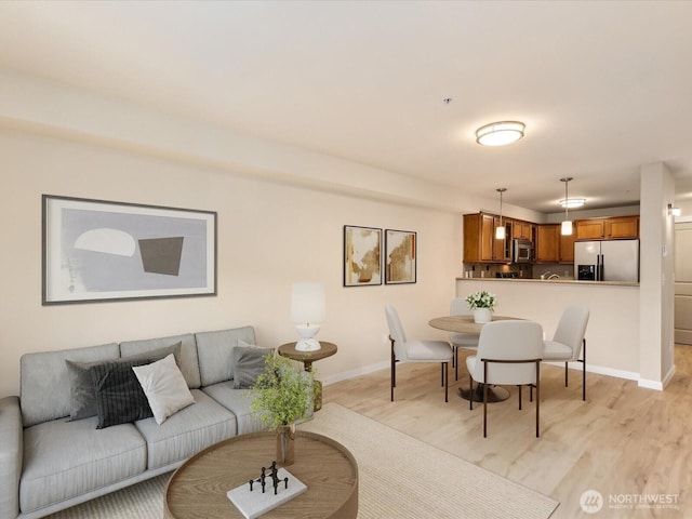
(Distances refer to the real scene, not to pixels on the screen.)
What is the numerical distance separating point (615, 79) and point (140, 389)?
3.68m

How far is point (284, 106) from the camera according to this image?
2.75 metres

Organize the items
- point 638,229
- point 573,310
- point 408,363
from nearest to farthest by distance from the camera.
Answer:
point 573,310 → point 408,363 → point 638,229

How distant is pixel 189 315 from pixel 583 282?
4819 mm

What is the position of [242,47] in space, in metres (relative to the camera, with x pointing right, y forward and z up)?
(-0.57, 2.02, 1.18)

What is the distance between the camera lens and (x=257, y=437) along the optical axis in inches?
84.2

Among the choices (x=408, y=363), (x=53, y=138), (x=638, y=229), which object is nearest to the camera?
(x=53, y=138)

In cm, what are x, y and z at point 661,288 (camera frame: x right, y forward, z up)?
(353, 409, -32)

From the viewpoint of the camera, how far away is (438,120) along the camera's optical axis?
3.00 metres

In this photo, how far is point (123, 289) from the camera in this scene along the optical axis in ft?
9.56

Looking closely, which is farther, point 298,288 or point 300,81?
point 298,288

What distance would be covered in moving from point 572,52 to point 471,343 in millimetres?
3118

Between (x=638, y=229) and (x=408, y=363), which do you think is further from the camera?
(x=638, y=229)

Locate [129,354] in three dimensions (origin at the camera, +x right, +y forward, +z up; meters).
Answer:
(-1.62, 2.73, -0.71)

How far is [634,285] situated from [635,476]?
277cm

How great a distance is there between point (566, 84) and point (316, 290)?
2478 mm

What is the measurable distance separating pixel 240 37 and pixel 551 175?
14.3ft

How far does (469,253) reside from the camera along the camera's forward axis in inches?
247

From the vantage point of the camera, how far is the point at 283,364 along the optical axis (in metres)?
2.05

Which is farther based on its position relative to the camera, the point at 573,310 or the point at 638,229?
the point at 638,229

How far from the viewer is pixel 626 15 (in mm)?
1739

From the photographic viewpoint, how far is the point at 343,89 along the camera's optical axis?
249cm

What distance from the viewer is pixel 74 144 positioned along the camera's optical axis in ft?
8.93
